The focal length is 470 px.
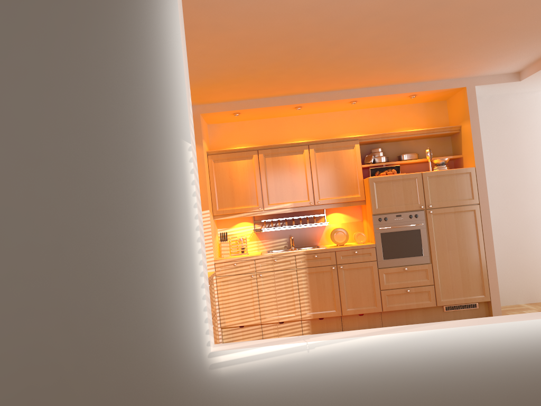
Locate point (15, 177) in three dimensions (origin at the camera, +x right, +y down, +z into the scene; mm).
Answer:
(-918, -90, 1683)

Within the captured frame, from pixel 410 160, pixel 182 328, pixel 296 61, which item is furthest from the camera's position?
pixel 410 160

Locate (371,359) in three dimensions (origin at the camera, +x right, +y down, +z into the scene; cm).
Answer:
(35, 55, 165)

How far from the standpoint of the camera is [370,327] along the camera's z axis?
5254 millimetres

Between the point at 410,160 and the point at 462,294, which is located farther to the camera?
the point at 410,160

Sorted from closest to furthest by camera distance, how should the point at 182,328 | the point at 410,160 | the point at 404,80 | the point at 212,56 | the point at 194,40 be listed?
the point at 182,328, the point at 194,40, the point at 212,56, the point at 404,80, the point at 410,160

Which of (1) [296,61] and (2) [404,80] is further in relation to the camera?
(2) [404,80]

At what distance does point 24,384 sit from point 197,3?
7.42ft

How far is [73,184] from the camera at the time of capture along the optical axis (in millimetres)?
1681

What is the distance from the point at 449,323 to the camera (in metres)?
1.71

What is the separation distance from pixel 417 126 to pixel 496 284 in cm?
207

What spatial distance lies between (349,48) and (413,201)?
204cm

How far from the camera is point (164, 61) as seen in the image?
1.69 meters

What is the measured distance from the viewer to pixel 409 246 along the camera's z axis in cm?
520

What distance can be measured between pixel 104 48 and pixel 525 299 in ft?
19.0

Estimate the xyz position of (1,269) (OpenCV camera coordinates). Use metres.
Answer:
(-0.96, 0.24, 1.67)

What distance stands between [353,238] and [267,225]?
1068 millimetres

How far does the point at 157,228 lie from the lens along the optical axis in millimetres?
1673

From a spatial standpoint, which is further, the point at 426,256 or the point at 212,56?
the point at 426,256

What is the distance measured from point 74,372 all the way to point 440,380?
1.29m

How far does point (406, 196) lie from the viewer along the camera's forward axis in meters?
5.22

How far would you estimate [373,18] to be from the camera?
11.0ft

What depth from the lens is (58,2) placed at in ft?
5.59
